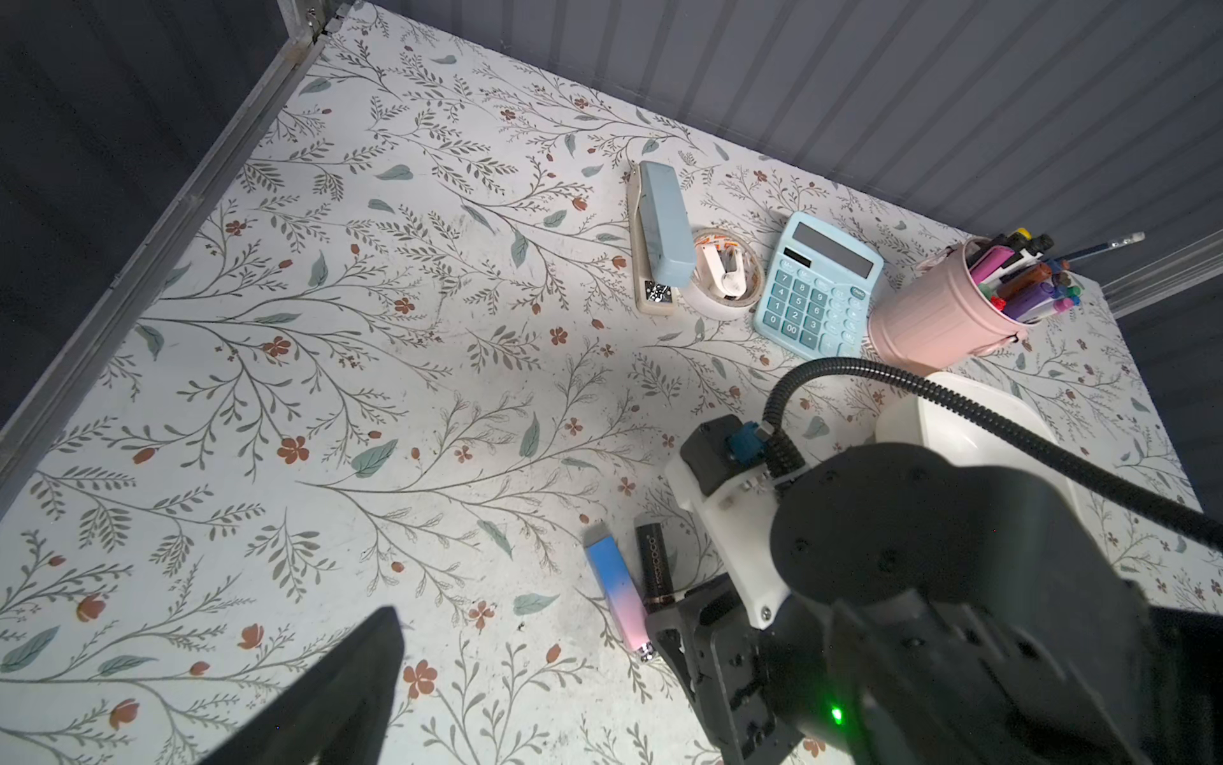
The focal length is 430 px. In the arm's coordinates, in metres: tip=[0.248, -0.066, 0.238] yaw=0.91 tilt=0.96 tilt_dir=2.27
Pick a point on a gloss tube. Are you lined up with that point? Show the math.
Gloss tube: at (605, 556)
Going straight down, the gripper lands at: (518, 614)
Offset right in the picture ≈ 0.055 m
Offset up in the picture ≈ 0.034 m
Picture right, in the arm's axes = (cos(yaw), sin(yaw)) = (cos(0.91), sin(0.91)) = (0.614, 0.790)
Picture up, in the arm's axes = (-sin(yaw), cos(yaw)) = (-0.790, 0.614)
Move = offset right × picture right + offset up × picture up = 0.055 × (0.614, 0.790) + 0.034 × (-0.790, 0.614) = (0.007, 0.064) m
Target = tip + move = (0.248, -0.066) + (0.007, 0.064) = (0.255, -0.002) m
Distance to move = √(0.007² + 0.064²) = 0.064 m
Lined up (within 0.02 m)? 0.064 ≥ 0.02, so no
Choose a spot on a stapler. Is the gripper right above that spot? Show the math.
Stapler: at (660, 234)
Going straight down, the gripper lands at: (518, 614)
Offset right in the picture ≈ 0.090 m
Offset up in the picture ≈ 0.275 m
Picture right, in the arm's axes = (cos(yaw), sin(yaw)) = (cos(0.91), sin(0.91)) = (0.614, 0.790)
Picture up, in the arm's axes = (-sin(yaw), cos(yaw)) = (-0.790, 0.614)
Move = offset right × picture right + offset up × picture up = 0.090 × (0.614, 0.790) + 0.275 × (-0.790, 0.614) = (-0.162, 0.240) m
Target = tip + move = (0.248, -0.066) + (-0.162, 0.240) = (0.086, 0.174) m
Distance to move = √((-0.162)² + 0.240²) = 0.290 m
Lined up (within 0.02 m)? 0.290 ≥ 0.02, so no
